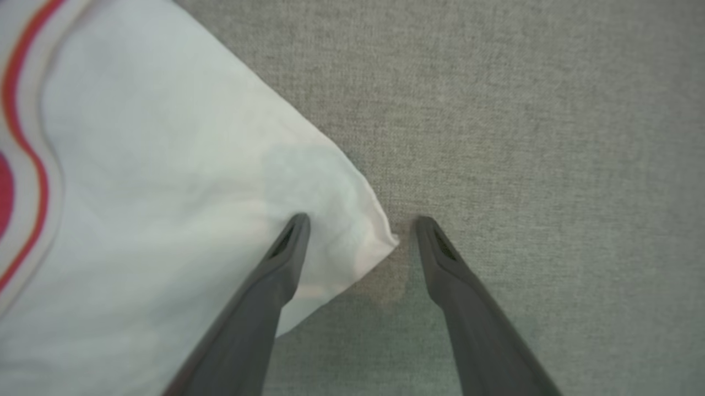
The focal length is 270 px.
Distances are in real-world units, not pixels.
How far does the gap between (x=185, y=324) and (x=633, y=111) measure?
195 mm

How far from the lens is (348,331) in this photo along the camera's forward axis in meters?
0.103

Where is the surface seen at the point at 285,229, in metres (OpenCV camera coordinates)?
(-0.023, 0.011, 0.092)

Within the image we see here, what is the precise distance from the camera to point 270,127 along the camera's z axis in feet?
0.299

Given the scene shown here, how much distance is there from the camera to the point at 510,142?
0.333 ft

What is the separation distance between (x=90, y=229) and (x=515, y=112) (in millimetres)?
157

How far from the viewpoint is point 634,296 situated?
0.116 metres

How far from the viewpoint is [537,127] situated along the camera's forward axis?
10.2 centimetres

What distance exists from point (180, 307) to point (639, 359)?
203 millimetres

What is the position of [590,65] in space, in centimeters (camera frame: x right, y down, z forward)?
(9.5, -5.3, 10.3)

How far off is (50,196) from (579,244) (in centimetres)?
19.9

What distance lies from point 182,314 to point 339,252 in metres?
0.060

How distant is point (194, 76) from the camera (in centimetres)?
8.8

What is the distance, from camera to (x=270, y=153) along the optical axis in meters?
0.092

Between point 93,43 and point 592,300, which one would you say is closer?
point 93,43

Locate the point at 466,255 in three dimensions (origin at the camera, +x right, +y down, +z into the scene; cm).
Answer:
(4.4, 2.3, 10.4)

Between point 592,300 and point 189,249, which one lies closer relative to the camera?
point 189,249

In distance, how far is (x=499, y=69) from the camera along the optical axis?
0.325ft

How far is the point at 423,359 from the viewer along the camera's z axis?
107 millimetres

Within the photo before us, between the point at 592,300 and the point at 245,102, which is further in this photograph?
the point at 592,300

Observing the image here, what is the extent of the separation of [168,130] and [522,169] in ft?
0.419
